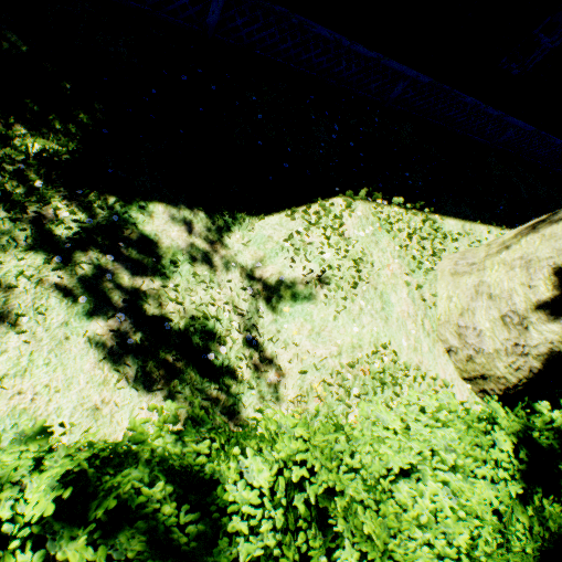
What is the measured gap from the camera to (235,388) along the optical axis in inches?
158

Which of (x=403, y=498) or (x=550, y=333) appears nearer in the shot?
(x=403, y=498)

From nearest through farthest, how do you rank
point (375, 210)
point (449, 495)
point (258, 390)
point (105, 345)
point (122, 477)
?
point (122, 477) → point (449, 495) → point (105, 345) → point (258, 390) → point (375, 210)

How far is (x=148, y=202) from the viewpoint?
4.52 m

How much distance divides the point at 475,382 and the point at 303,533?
13.5ft

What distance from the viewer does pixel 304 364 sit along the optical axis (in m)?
4.44

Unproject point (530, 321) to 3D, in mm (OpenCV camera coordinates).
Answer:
(3249, 524, 4920)

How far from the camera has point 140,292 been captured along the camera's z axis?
396 centimetres

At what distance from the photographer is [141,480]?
6.05 feet

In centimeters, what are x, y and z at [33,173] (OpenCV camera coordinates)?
(-290, -126, 389)

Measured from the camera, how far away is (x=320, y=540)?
2.20m

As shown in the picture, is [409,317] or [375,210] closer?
[409,317]

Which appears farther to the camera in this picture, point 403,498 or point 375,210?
point 375,210

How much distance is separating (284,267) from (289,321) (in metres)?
0.78

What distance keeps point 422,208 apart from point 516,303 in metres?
2.61

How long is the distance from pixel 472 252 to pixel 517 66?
14257mm

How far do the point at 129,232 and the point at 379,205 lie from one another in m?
4.22

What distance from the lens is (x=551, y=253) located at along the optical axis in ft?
16.5

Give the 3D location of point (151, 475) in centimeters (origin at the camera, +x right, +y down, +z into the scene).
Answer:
(-69, 103, 187)

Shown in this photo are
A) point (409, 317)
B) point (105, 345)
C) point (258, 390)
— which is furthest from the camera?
point (409, 317)

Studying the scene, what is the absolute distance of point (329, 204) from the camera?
222 inches

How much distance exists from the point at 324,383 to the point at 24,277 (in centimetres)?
338

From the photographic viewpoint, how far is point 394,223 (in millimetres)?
6321
